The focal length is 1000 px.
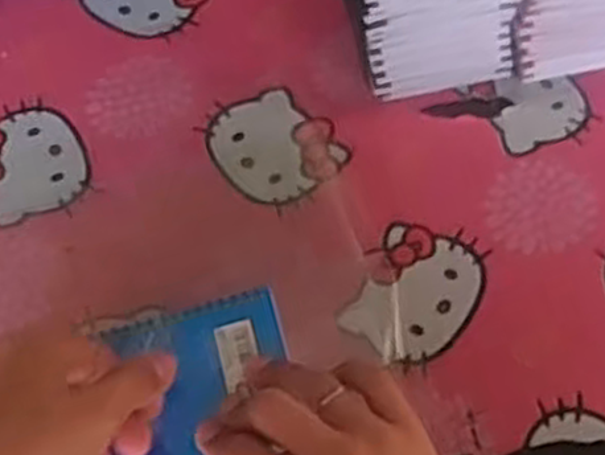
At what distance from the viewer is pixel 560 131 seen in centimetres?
62.4

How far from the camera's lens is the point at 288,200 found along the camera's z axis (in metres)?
0.619

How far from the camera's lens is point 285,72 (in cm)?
65.9

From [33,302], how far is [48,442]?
21.0 cm

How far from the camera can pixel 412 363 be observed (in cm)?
56.9

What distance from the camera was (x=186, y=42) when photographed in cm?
67.9

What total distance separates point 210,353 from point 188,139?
0.581 feet

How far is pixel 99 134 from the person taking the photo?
65.2cm

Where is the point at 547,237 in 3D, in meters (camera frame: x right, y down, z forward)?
(0.148, 0.006, 0.597)

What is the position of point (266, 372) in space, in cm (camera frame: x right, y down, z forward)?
(-1.7, 7.0, 50.2)

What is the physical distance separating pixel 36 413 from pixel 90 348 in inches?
3.08

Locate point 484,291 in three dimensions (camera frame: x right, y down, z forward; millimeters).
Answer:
(107, 37, 587)

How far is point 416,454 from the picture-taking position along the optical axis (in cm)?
46.5

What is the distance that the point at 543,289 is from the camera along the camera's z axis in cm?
58.5

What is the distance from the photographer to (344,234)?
0.602m

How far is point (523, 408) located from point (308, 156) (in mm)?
198

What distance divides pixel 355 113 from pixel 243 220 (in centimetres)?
10.1
